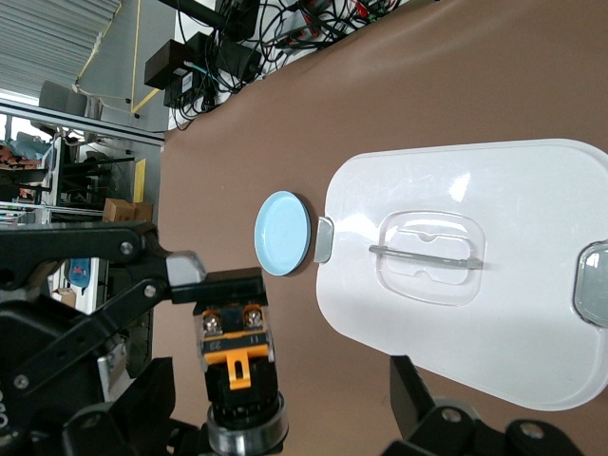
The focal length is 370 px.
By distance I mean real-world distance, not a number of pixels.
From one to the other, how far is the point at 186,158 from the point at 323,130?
65.3cm

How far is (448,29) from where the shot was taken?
21.93 inches

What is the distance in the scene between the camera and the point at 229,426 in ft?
0.46

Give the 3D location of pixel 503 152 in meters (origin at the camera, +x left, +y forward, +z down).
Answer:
(-0.185, 0.343, -0.072)

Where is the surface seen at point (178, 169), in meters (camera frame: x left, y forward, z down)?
(0.448, 1.283, -0.210)

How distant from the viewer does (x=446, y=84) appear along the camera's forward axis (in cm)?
55.5

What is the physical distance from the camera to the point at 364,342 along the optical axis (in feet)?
1.48

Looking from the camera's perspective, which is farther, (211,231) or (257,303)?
(211,231)

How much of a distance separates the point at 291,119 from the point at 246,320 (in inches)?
29.08

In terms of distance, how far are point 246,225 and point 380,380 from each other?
0.50m

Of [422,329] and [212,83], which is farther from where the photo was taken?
[212,83]

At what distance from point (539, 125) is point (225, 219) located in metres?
0.76

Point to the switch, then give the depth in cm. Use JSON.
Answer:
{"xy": [238, 356], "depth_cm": 14.3}

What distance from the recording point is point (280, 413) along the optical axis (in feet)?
0.48

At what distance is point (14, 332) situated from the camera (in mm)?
157

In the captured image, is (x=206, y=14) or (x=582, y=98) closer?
(x=582, y=98)

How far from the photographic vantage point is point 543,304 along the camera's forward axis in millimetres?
310

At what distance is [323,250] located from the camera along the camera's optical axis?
1.672ft
